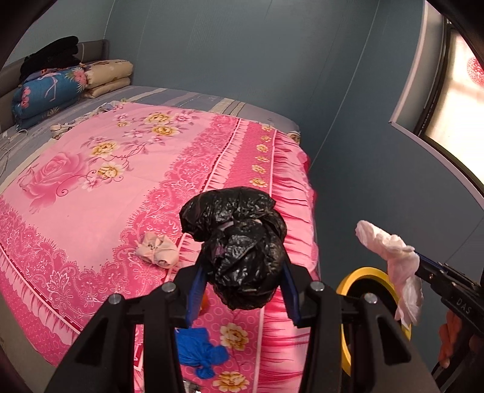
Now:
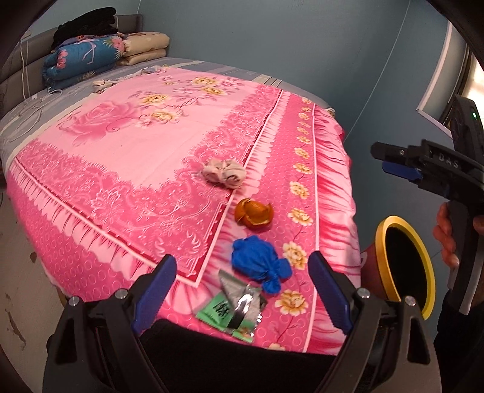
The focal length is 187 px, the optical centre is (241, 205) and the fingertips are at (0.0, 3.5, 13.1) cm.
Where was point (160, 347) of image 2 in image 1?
out of view
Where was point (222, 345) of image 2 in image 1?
out of view
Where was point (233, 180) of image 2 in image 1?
[164, 264]
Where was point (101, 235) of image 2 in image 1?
[60, 320]
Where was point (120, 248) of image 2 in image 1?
[75, 334]
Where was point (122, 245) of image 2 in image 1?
[76, 331]
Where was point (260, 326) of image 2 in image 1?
out of view
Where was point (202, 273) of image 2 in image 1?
[142, 359]
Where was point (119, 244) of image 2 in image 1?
[74, 330]
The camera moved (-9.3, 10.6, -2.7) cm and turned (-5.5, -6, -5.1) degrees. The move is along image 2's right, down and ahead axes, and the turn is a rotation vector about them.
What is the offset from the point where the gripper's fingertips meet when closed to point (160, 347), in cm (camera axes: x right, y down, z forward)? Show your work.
Match in image 1: out of view, so can't triangulate
Depth by eye ≈ 15.6 cm
Right of the camera ≈ -9.7 cm
Down from the camera ≈ 16.7 cm
From the fingertips = (right, down, depth) − fingertips = (-9.7, 16.7, 15.6) − (0.0, 3.5, 13.1) = (-9.7, 13.2, 2.5) cm
Would closing now pinch that exact spot? no
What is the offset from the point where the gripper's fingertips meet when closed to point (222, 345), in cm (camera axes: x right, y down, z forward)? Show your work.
Match in image 1: out of view, so can't triangulate
Depth by eye ≈ 17.7 cm
Right of the camera ≈ -2.4 cm
Down from the camera ≈ 16.9 cm
From the fingertips = (right, down, depth) − fingertips = (-2.4, 16.9, 17.7) − (0.0, 3.5, 13.1) = (-2.4, 13.4, 4.6) cm
Would closing now pinch that exact spot? no
